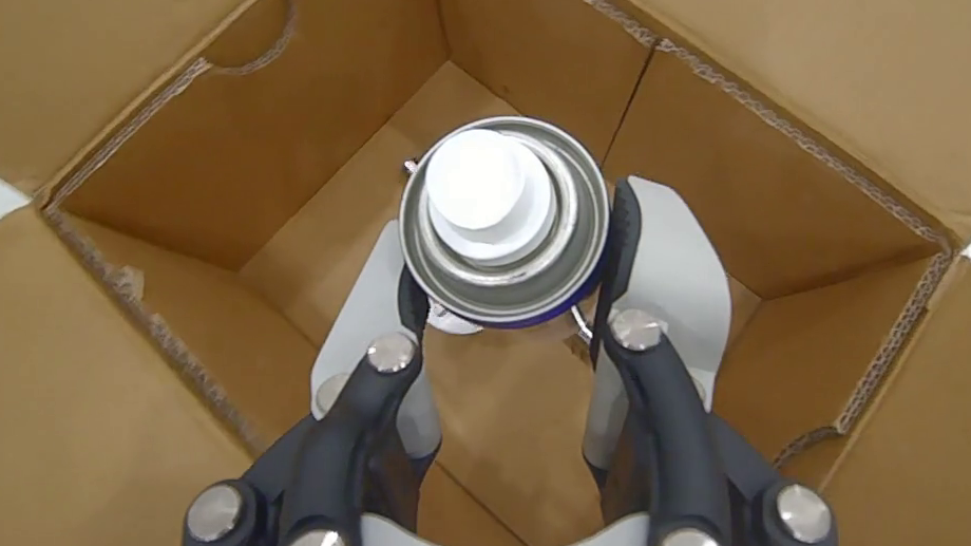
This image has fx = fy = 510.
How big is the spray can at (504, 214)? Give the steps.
Physical size ≈ 4.4 cm
Endpoints: (504, 116), (504, 328)
Size in the image = 328 - 116 = 212 px
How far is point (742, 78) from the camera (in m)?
0.207
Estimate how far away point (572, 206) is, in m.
0.102
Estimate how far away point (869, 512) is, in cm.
16.2
